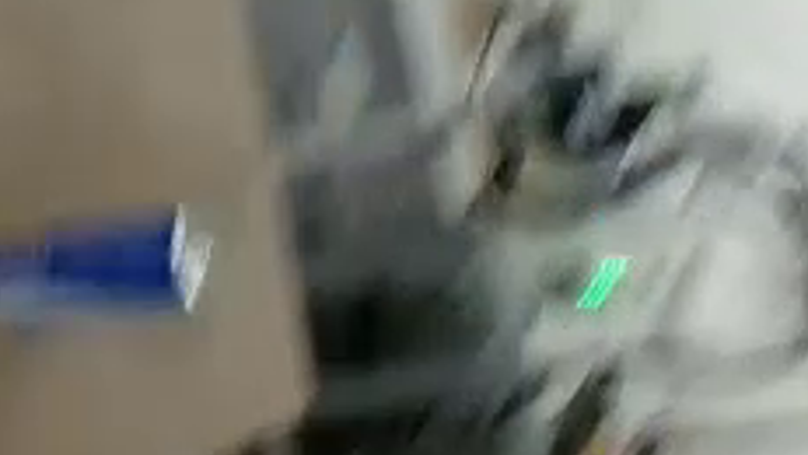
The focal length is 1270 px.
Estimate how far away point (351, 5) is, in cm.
432.7
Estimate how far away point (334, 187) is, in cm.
391.2
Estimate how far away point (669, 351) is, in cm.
258.7
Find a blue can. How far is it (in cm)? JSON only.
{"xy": [131, 267], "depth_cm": 67.9}
